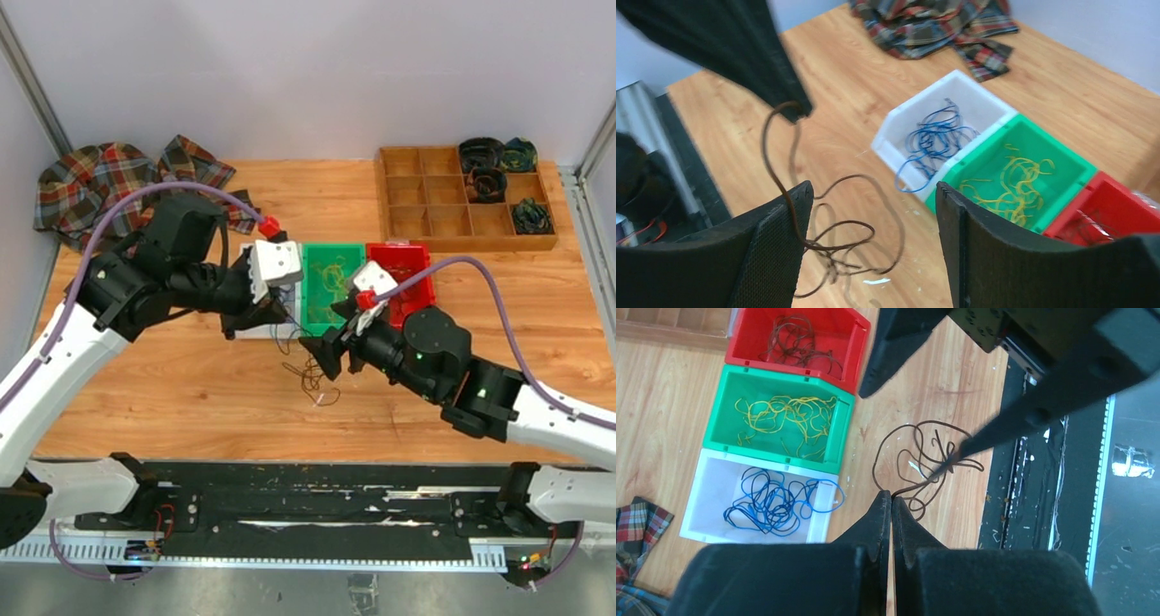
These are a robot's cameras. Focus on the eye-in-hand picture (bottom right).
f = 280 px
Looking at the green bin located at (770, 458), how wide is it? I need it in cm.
Looks like 11.9 centimetres.
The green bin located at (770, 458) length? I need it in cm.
18.3 centimetres.
